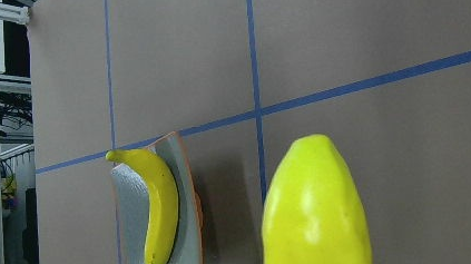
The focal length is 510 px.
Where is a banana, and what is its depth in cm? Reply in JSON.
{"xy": [140, 160], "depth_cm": 73.0}
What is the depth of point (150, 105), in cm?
87.5
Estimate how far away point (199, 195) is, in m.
0.777
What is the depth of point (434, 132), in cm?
50.5
